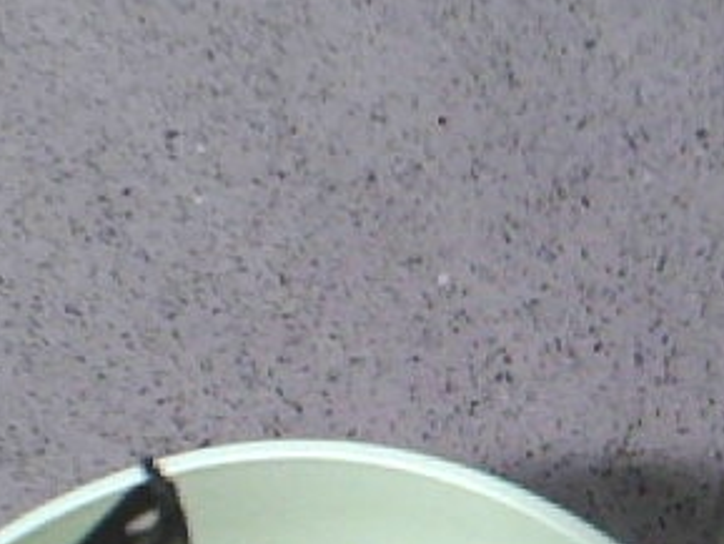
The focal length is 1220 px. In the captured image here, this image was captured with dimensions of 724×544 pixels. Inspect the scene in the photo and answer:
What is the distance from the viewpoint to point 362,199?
34.8 centimetres

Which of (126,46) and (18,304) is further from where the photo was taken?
(126,46)

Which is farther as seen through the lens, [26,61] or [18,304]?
[26,61]

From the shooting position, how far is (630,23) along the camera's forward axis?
34.9cm

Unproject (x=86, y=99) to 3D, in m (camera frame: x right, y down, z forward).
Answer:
(-0.090, -0.057, 0.409)

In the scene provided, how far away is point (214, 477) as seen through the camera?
0.212m

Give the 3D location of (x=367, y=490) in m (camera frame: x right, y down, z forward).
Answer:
(0.001, 0.036, 0.206)

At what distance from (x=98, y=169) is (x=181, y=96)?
0.035m

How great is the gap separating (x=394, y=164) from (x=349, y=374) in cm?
6.6

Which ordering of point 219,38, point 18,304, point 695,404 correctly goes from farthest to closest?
point 219,38 → point 18,304 → point 695,404

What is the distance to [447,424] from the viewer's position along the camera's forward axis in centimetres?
30.5

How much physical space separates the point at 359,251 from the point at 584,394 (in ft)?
0.256

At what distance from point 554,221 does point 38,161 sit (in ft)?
0.573

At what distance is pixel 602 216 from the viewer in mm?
319

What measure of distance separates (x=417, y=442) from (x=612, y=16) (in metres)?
0.139

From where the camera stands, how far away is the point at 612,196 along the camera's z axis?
322mm

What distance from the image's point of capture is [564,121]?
13.32 inches

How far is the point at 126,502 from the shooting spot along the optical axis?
0.108 metres

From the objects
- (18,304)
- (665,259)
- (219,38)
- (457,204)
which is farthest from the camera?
(219,38)

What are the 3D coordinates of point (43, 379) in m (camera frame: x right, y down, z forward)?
(-0.089, 0.030, 0.355)

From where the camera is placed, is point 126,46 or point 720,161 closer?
point 720,161

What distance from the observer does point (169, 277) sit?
35.8 cm

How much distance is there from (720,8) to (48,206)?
0.212 m
